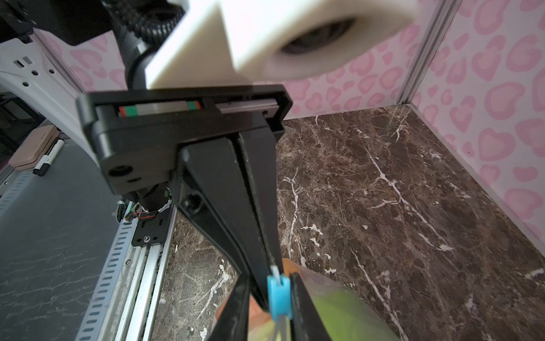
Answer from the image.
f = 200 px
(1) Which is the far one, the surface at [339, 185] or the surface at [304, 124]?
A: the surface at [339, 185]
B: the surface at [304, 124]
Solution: B
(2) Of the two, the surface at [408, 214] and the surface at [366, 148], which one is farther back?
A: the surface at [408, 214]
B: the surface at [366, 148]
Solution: B
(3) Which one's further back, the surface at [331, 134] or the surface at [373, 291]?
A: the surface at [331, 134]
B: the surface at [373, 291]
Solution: A
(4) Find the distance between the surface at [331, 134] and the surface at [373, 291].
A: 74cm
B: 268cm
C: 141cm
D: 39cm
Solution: D
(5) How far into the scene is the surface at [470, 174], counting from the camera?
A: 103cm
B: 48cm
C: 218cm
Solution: B
